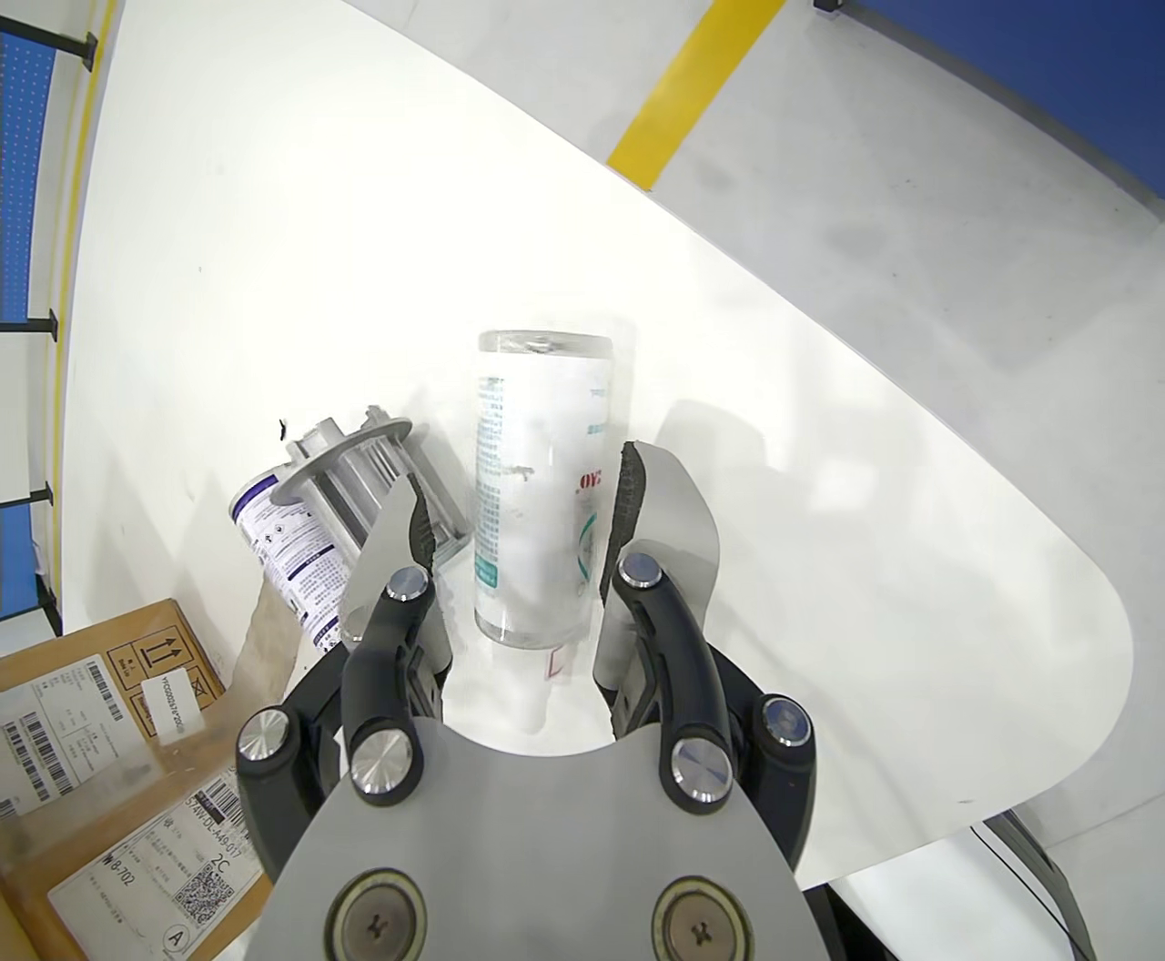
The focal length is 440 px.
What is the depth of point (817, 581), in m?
0.120
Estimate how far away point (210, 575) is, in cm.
30.3
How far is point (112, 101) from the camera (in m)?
0.259
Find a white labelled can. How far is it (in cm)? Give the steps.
Location: (297, 551)
Edges: (268, 580), (330, 538)
Size in the image = √((330 − 268)² + (580 − 538)²) = 75 px
Physical size ≈ 2.9 cm
Distance = focal length × physical size ÷ size in the image = 440 × 2.9 ÷ 75 = 17.0 cm
